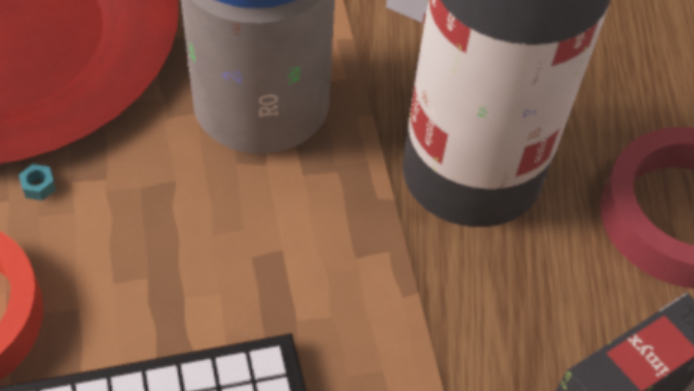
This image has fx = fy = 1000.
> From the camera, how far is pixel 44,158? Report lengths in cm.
63 centimetres
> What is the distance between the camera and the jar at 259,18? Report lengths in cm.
54 centimetres
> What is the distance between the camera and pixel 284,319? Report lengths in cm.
57 centimetres
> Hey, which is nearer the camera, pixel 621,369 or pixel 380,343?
Pixel 621,369
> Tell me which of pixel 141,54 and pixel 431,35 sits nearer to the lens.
Pixel 431,35
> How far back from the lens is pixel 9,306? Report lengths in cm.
54 centimetres
